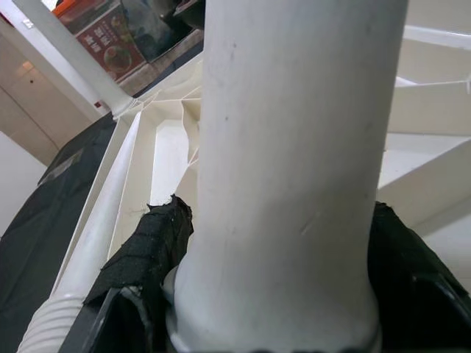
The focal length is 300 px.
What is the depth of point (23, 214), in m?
0.540
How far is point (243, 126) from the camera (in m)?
0.054
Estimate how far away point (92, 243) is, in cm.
22.3
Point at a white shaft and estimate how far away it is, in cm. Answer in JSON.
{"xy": [299, 73], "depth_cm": 5.0}
